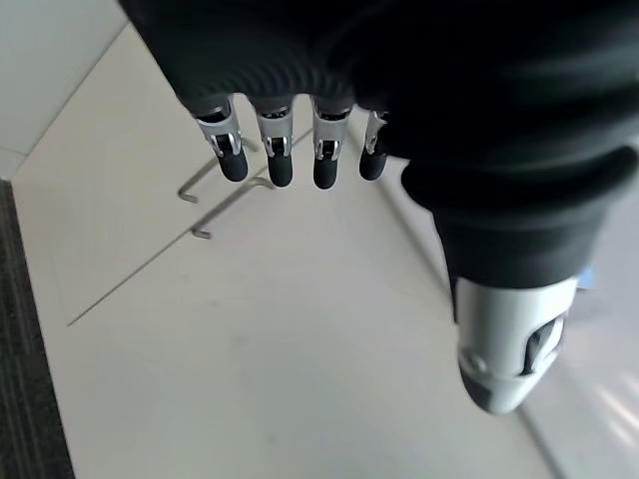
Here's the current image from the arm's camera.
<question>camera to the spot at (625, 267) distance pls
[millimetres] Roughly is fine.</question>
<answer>Around 254 mm.</answer>
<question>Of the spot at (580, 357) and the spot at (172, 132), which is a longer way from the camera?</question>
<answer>The spot at (172, 132) is the farther one.</answer>
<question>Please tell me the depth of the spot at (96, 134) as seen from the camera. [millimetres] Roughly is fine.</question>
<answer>Maybe 565 mm.</answer>
